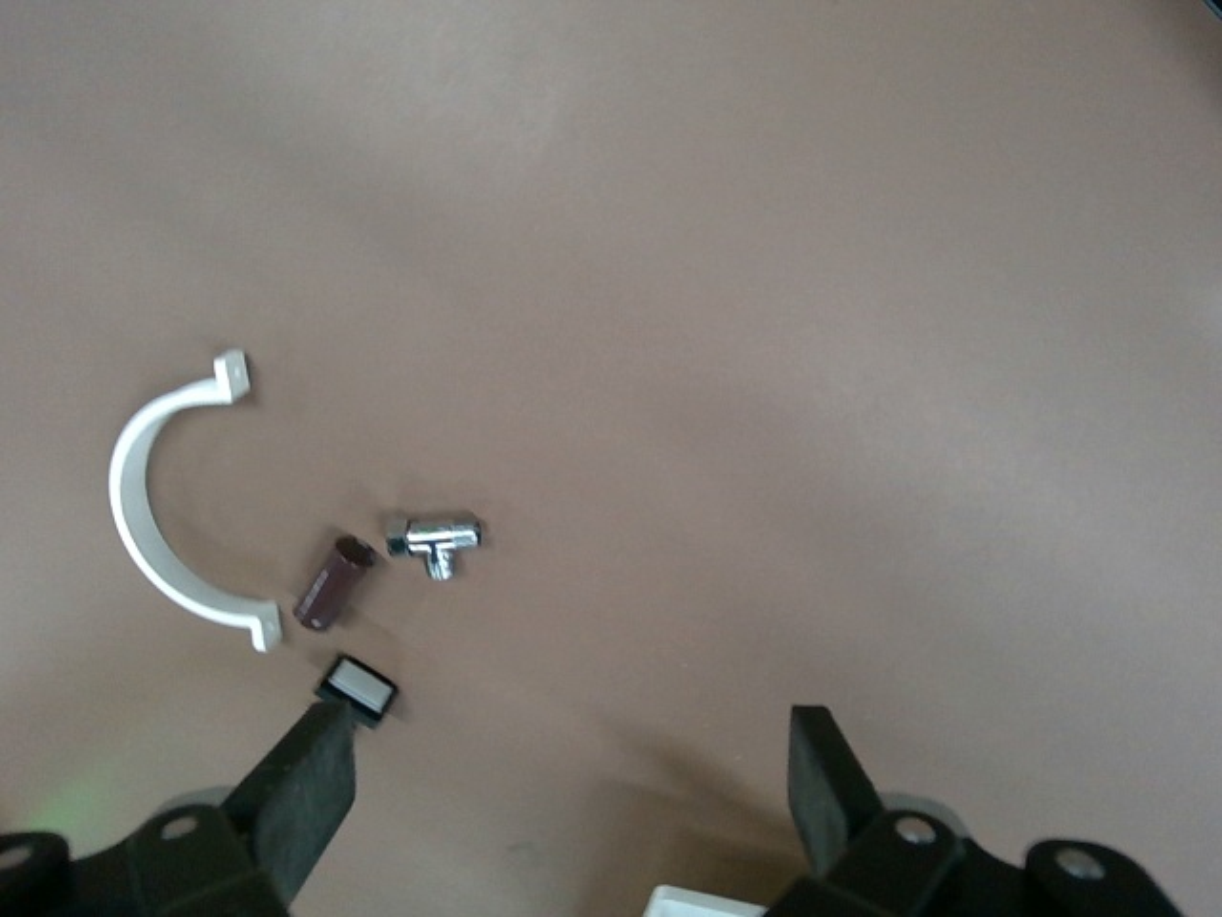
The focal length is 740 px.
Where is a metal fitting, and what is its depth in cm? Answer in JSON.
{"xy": [434, 539], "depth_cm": 47.4}
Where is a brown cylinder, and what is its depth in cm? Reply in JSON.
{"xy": [350, 558], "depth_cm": 47.8}
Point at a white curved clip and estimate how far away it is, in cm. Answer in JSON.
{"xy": [142, 535], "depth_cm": 48.6}
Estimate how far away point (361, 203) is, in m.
0.433
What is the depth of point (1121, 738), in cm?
51.9
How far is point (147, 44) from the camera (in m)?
0.413
